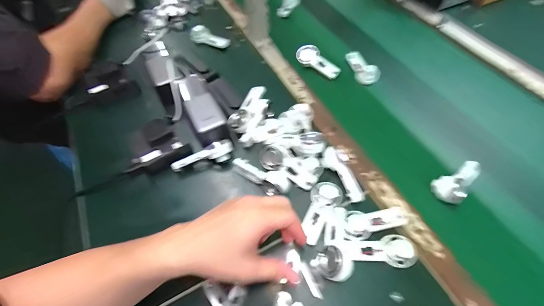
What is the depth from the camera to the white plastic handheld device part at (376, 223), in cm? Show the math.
Edges: (344, 227), (408, 220)
True size across the view ≈ 9.0 cm
Size in the image = √((408 - 344)² + (227 - 220)²) = 64 px
Focal length ≈ 240 px
Distance from the camera = focal length · true size / size in the image = 240 · 9.0 / 64 = 33.8 cm
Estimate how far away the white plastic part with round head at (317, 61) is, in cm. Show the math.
Edges: (300, 47), (334, 79)
True size across the view ≈ 10.0 cm
Size in the image = √((334 - 300)² + (79 - 47)²) = 47 px
Distance from the camera = focal length · true size / size in the image = 240 · 10.0 / 47 = 51.1 cm
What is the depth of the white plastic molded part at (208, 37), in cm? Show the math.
Edges: (191, 28), (226, 48)
True size across the view ≈ 9.1 cm
Size in the image = √((226 - 191)² + (48 - 28)²) = 40 px
Distance from the camera = focal length · true size / size in the image = 240 · 9.1 / 40 = 54.6 cm
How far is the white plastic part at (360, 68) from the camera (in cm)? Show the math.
Edges: (354, 51), (370, 84)
True size across the view ≈ 8.1 cm
Size in the image = √((370 - 354)² + (84 - 51)²) = 37 px
Distance from the camera = focal length · true size / size in the image = 240 · 8.1 / 37 = 52.5 cm
